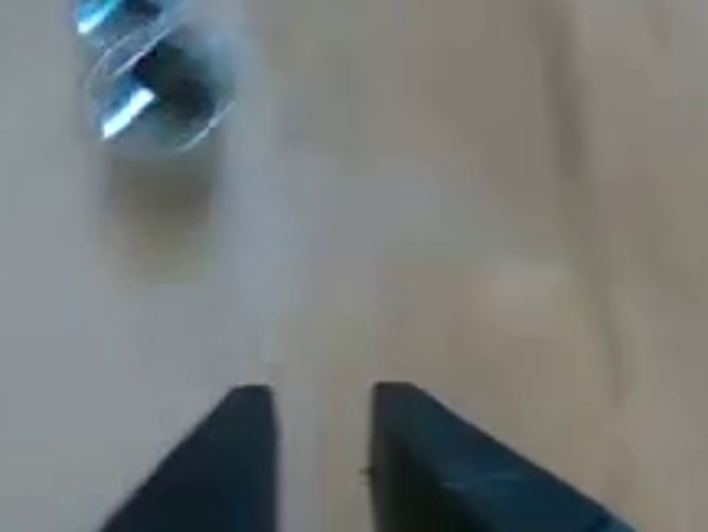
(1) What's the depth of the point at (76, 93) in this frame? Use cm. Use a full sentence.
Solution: The depth of the point at (76, 93) is 14.9 centimetres.
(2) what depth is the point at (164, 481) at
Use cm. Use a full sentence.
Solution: The depth of the point at (164, 481) is 8.1 centimetres.
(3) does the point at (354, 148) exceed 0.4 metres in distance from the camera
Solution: No
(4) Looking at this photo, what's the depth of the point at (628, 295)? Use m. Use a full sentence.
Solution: From the viewpoint of this photo, the point at (628, 295) is 0.157 metres away.
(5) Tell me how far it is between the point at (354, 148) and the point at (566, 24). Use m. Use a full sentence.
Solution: The Euclidean distance from the point at (354, 148) to the point at (566, 24) measures 0.041 metres.
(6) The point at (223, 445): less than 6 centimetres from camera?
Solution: No
